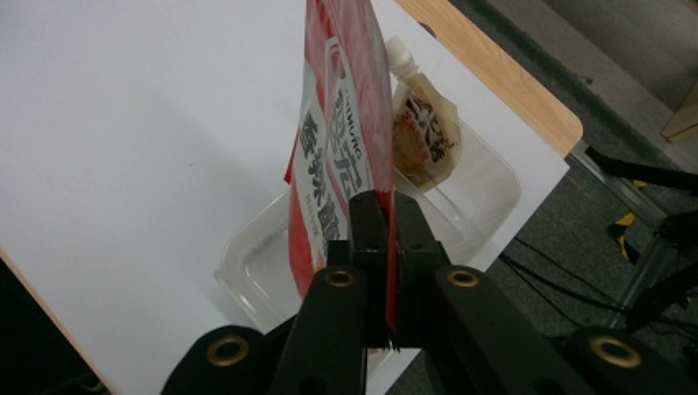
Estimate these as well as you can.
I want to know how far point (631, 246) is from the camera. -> It's roughly 118.6 centimeters from the lens.
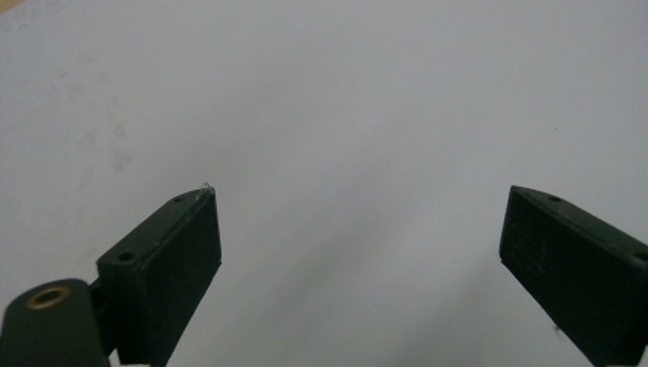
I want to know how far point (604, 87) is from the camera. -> It's roughly 18.9 centimeters from the lens.
